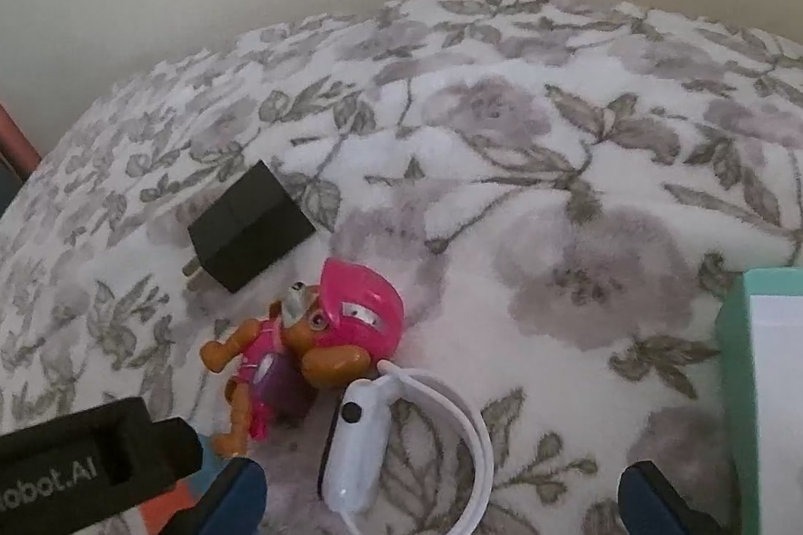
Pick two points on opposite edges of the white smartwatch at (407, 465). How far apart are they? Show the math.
Real size ~ 4.8 cm
Edge pixels: (332, 425), (486, 507)
Apparent size = sqrt((486 - 332)**2 + (507 - 425)**2) = 174 px
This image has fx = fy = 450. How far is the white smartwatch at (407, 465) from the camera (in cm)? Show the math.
Distance from the camera = focal length * real size / apparent size = 450 * 4.8 / 174 = 12.4 cm
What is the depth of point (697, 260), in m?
0.146
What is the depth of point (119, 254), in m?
0.220
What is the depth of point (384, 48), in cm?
28.3
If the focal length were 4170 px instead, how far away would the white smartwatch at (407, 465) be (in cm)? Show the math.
Distance from the camera = focal length * real size / apparent size = 4170 * 4.8 / 174 = 115.0 cm
